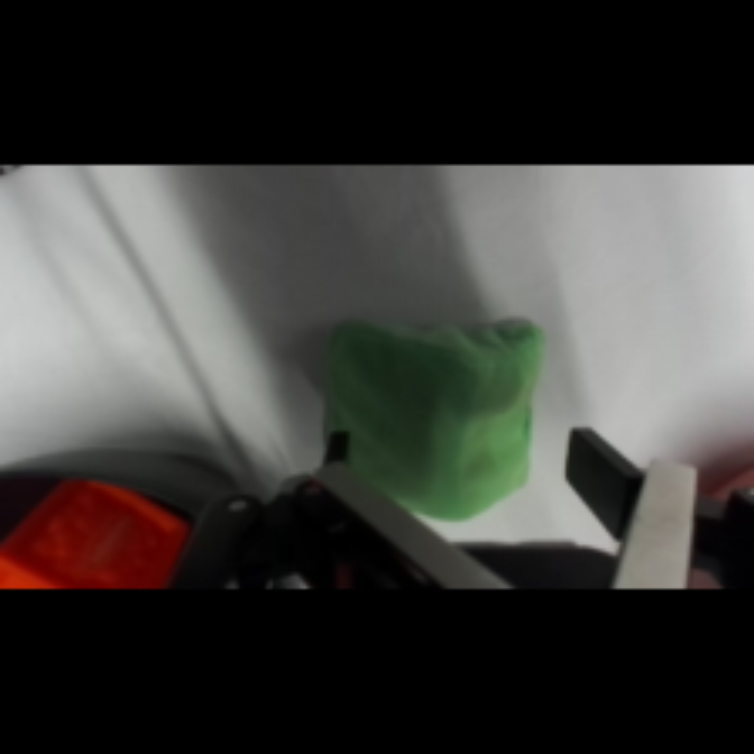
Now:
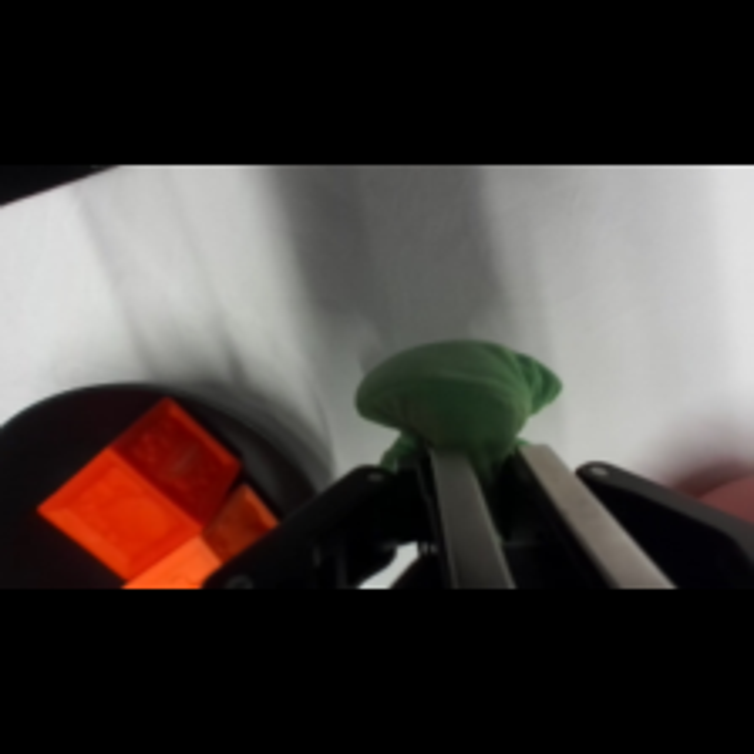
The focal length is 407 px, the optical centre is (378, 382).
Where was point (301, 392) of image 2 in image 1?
[249, 430]
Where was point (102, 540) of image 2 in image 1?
out of view
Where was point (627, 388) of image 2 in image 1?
[632, 370]
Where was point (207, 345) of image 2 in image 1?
[125, 391]
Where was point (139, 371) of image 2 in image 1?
[50, 435]
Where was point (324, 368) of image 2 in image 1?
[272, 399]
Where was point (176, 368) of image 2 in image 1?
[94, 424]
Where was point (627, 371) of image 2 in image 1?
[629, 351]
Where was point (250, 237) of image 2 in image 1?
[153, 254]
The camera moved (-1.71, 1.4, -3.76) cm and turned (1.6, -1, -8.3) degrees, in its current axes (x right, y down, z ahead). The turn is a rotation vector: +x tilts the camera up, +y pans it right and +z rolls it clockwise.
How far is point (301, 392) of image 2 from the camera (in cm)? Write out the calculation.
Match in image 1: (249, 430)
Lens distortion: small
With the camera's turn undone = (249, 430) rotated by (-1.6, 1, 8.3) degrees = (250, 423)
Shift in x = 250 - 301 = -51 px
Pixels from centre = 250 - 378 = -128 px
Depth = (focal length * move right - pixels from centre * move ahead) / shift = (407 * (-1.71) - (-128) * (-3.76)) / (-51) = (-695.97 - 481.28) / (-51) = -1177.25 / (-51) = 23.1 cm
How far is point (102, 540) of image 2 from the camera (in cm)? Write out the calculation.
Match in image 1: out of view, so can't triangulate
Estimated depth: about 19.0 cm
